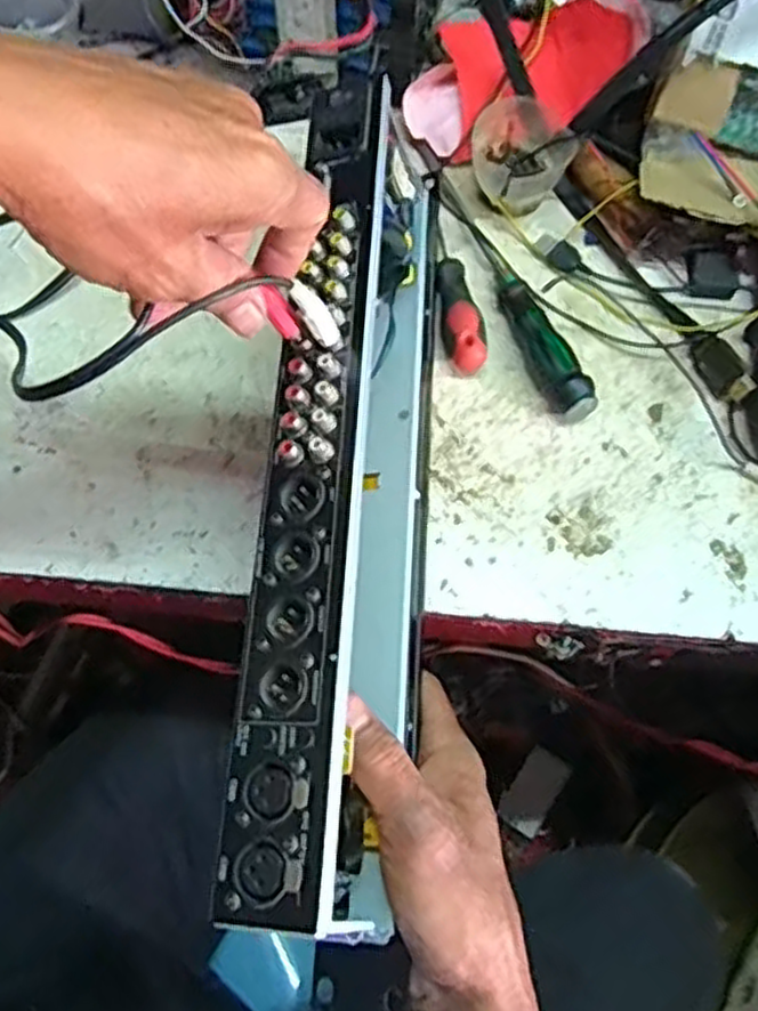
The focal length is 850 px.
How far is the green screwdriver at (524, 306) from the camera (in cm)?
51.7
